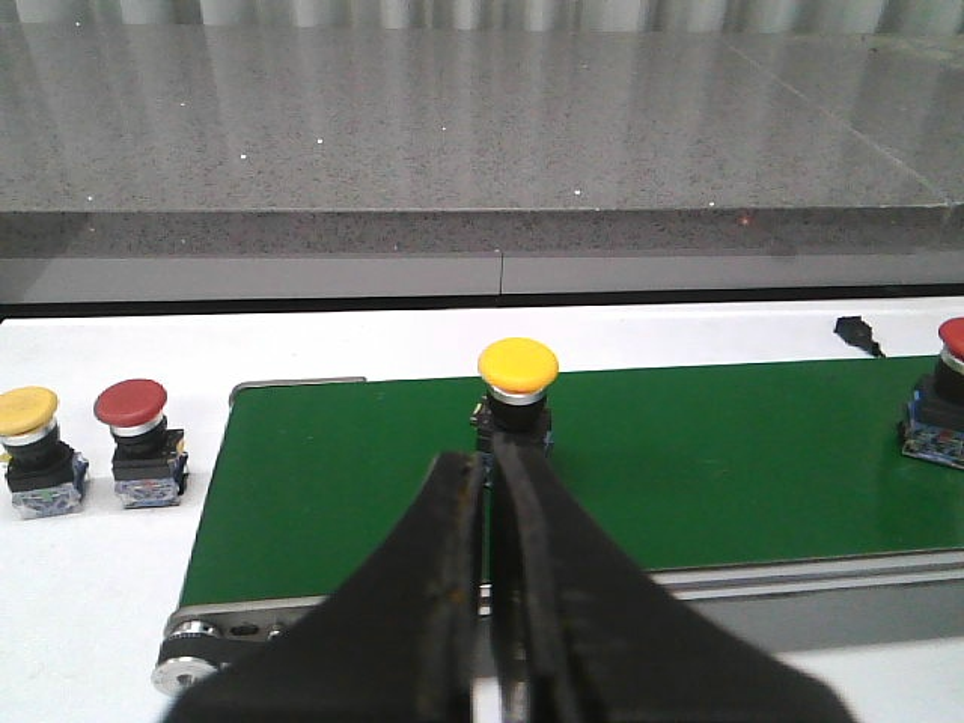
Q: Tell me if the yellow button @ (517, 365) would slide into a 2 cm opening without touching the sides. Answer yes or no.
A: No.
